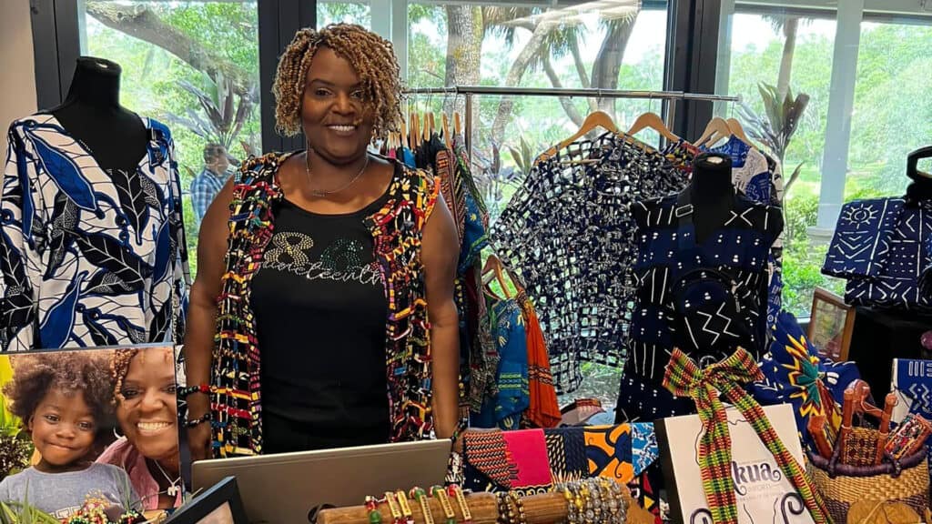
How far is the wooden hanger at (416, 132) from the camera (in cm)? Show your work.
Edge pixels: (414, 111), (415, 148)
Actual size ≈ 10.0 cm
Apparent size = √((415 - 414)² + (148 - 111)²) = 37 px
Focal length ≈ 700 px
Distance from the camera = focal length × actual size / apparent size = 700 × 10.0 / 37 = 189.2 cm
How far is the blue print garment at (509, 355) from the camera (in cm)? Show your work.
Edge pixels: (515, 299), (493, 427)
Actual size ≈ 34.1 cm
Apparent size = √((515 - 493)² + (427 - 299)²) = 130 px
Distance from the camera = focal length × actual size / apparent size = 700 × 34.1 / 130 = 183.6 cm
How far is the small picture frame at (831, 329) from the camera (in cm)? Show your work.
Edge pixels: (835, 294), (825, 356)
Actual size ≈ 19.5 cm
Apparent size = √((835 - 825)² + (356 - 294)²) = 63 px
Distance from the camera = focal length × actual size / apparent size = 700 × 19.5 / 63 = 216.7 cm
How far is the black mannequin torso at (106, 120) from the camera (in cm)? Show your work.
Edge pixels: (71, 77), (146, 152)
Actual size ≈ 23.0 cm
Apparent size = √((146 - 71)² + (152 - 77)²) = 106 px
Distance from the camera = focal length × actual size / apparent size = 700 × 23.0 / 106 = 151.9 cm
